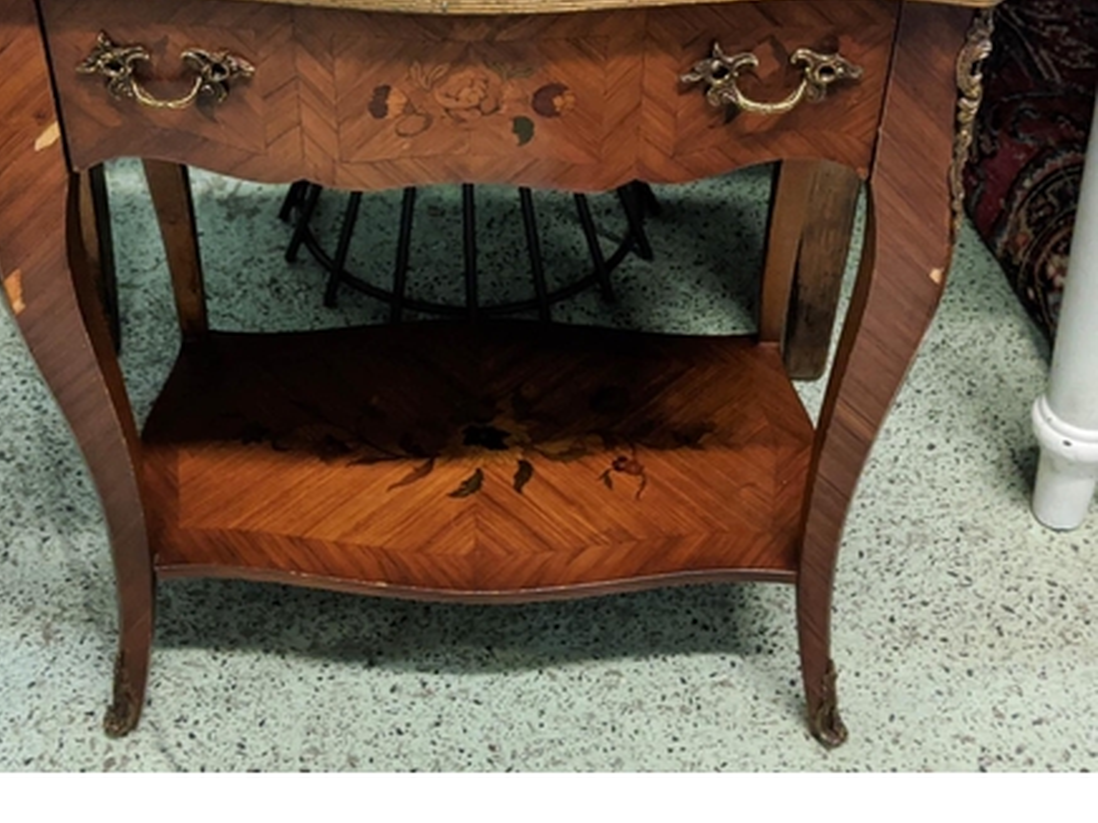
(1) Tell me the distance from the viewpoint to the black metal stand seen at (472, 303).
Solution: About 178.1 cm.
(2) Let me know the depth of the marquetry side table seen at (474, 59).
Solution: I'd say 124.8 cm.
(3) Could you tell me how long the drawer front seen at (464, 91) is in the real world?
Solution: Looks like 43.7 cm.
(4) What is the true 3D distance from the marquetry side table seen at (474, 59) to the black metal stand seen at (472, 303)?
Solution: About 55.5 cm.
